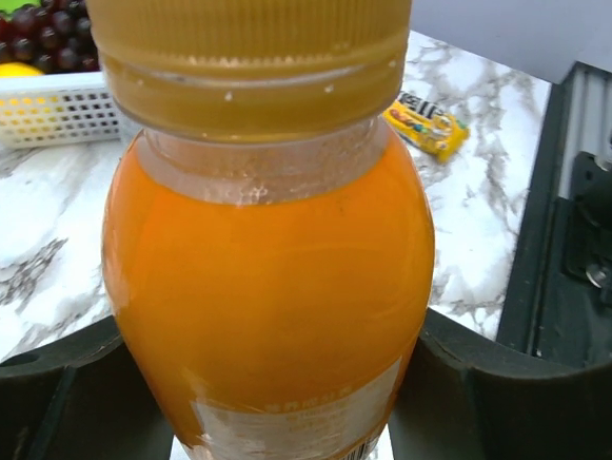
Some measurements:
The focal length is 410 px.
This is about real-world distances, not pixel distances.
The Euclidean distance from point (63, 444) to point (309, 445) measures 42 millimeters.
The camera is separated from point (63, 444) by 66 millimeters.
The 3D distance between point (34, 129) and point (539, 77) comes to 716 millimeters.
